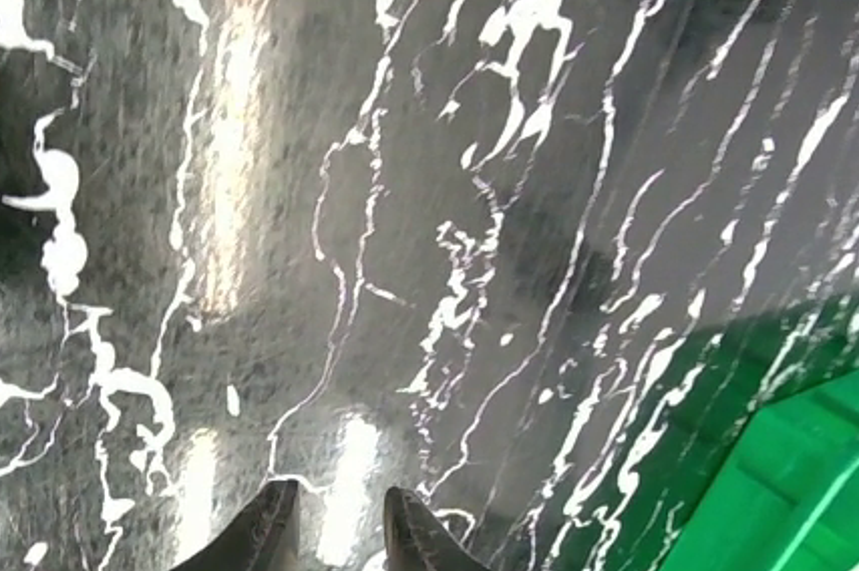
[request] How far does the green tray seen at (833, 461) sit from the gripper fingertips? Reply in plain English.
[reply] From the fingertips, the distance to the green tray seen at (833, 461) comes to 38.6 centimetres.
